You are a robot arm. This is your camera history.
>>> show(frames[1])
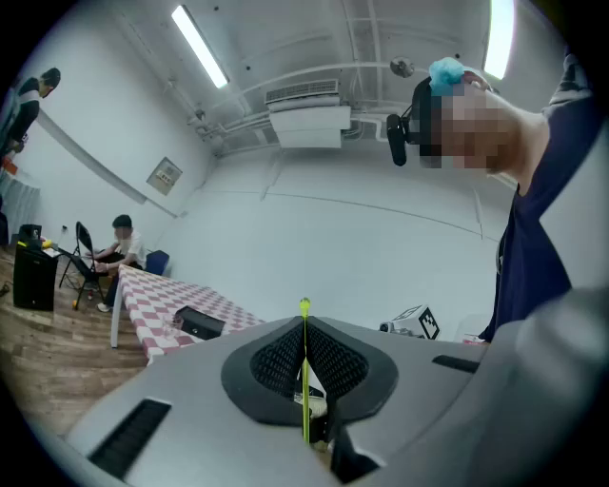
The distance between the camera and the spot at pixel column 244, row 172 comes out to 2.18m.
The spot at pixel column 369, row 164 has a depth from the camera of 1.59m.
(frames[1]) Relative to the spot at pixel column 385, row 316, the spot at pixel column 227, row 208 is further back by 0.94m.
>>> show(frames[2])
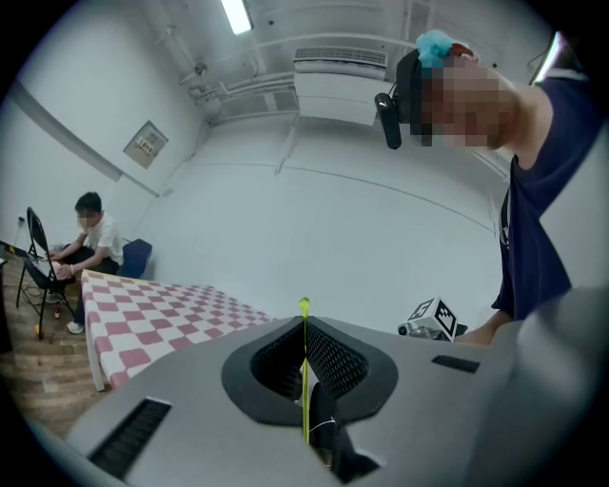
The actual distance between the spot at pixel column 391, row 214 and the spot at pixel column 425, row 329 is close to 1.19m.
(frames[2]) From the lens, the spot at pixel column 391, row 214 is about 1.14m away.
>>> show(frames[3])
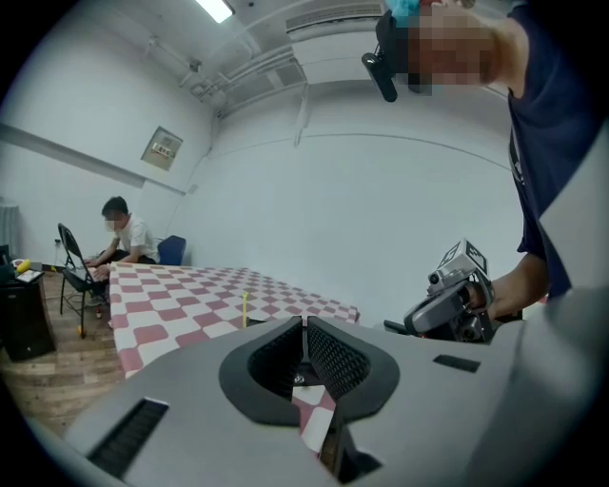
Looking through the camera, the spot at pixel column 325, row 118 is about 1.20m away.
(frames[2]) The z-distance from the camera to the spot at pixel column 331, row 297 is 1.03m.
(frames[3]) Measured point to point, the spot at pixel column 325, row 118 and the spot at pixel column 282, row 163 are 0.68m apart.
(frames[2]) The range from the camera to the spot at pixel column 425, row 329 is 0.18m.
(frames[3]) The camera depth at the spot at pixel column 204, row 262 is 1.56m.
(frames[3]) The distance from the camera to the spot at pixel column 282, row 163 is 1.29m.
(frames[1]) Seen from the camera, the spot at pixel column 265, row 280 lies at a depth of 1.38m.
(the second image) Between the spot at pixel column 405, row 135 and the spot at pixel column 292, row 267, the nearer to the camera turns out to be the spot at pixel column 292, row 267.
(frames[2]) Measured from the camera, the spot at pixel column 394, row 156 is 1.30m away.
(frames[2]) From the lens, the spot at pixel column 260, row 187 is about 1.39m away.
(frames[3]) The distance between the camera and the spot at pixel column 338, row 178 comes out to 1.06m.
